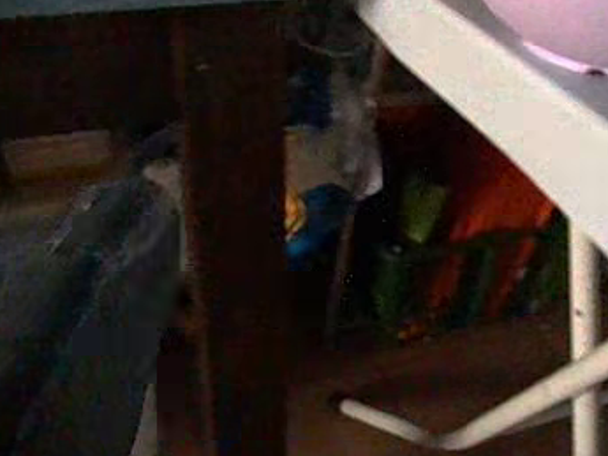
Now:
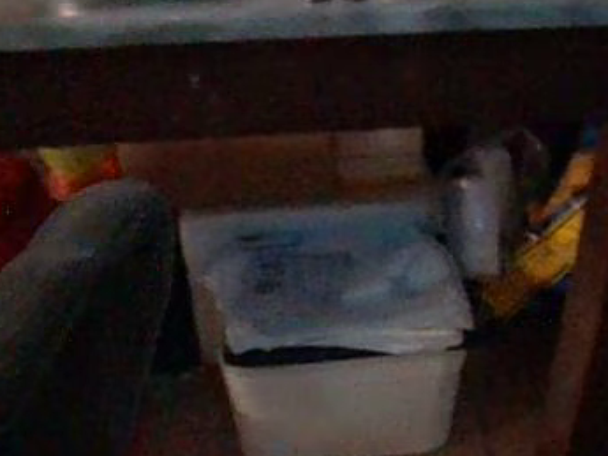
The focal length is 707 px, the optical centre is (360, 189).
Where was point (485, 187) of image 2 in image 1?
[170, 174]
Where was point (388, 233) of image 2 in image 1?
hidden
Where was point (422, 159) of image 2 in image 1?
[105, 144]
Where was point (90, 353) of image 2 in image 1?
on the gripper
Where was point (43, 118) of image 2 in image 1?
out of view
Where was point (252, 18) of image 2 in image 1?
out of view
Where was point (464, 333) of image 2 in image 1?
hidden
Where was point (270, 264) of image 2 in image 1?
out of view
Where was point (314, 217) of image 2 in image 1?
out of view
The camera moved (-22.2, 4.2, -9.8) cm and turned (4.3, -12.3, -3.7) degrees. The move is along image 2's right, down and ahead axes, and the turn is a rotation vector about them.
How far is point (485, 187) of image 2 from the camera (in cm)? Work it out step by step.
Same point in image 1: (170, 174)
Lens distortion: small
Without the rotation = (170, 174) rotated by (-4.3, 12.3, 3.7) degrees = (326, 220)
Shift in x = 326 - 485 = -159 px
Pixels from centre = 326 - 360 = -34 px
Depth = (focal length * move right - pixels from centre * move ahead) / shift = (707 * (-22.2) - (-34) * (-9.8)) / (-159) = (-15695.4 - 333.2) / (-159) = -16028.6 / (-159) = 100.8 cm
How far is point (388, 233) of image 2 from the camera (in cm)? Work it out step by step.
Same point in image 1: hidden, so can't triangulate
Depth ~ 101.9 cm
